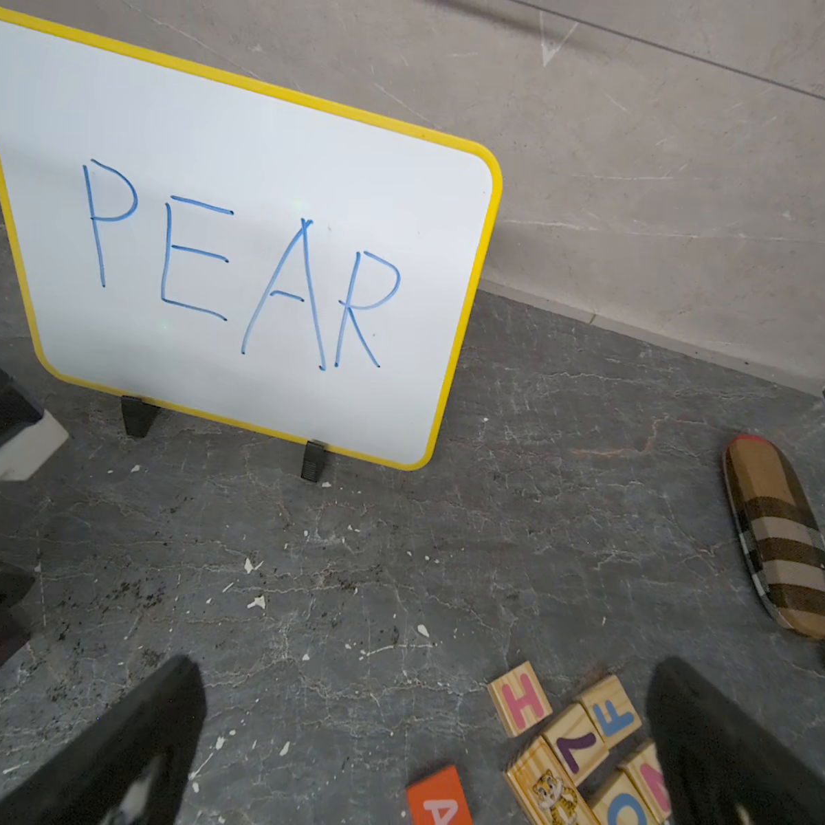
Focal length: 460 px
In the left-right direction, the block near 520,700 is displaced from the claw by 53 mm right.
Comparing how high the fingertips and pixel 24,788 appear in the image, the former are higher.
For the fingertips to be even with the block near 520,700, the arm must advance 122 mm.
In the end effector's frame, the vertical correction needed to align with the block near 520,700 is 193 mm down.
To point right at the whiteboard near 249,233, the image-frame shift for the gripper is up.
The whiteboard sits 282 mm from the camera.
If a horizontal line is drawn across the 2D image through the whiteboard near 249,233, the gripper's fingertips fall below it.
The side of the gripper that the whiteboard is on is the left.
